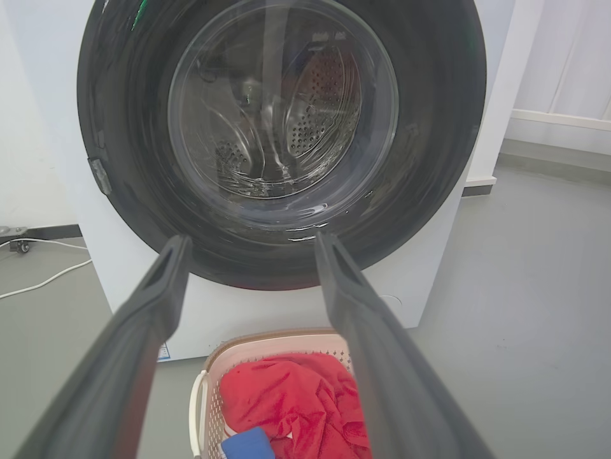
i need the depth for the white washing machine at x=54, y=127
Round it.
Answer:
34 centimeters
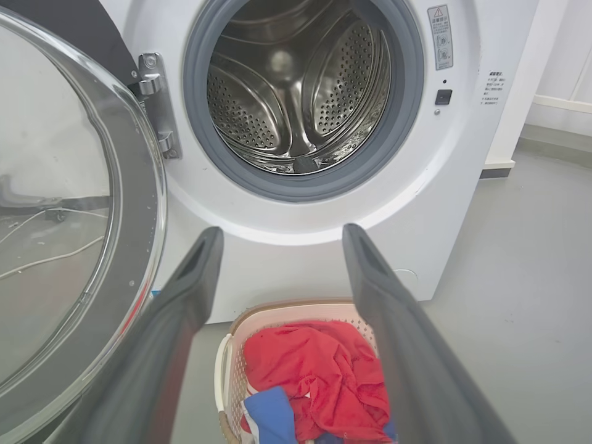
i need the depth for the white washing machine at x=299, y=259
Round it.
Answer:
57 centimeters
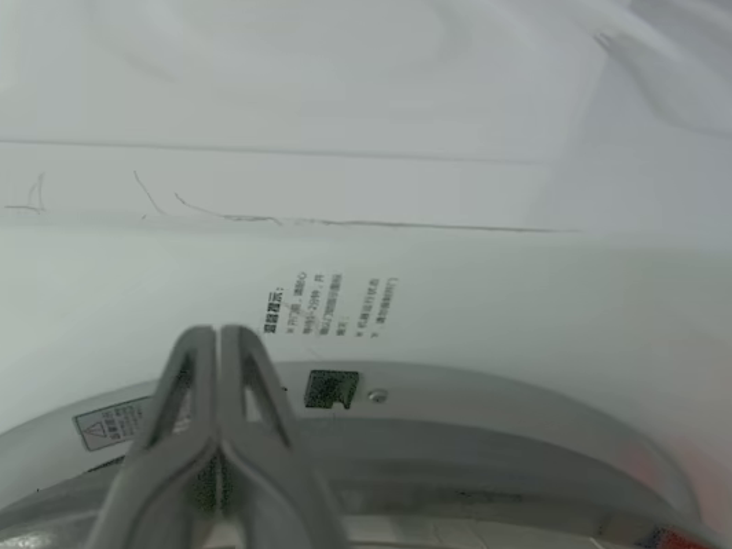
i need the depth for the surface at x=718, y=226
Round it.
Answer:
29 centimeters
